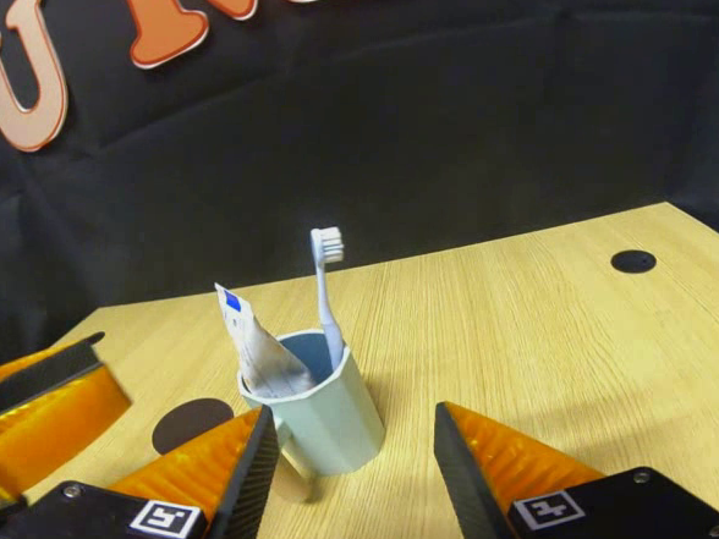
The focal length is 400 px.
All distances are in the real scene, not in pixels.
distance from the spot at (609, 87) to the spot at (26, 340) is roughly 118.4 cm
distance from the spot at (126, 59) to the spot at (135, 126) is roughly 11.5 cm
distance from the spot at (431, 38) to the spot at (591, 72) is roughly 19.6 cm
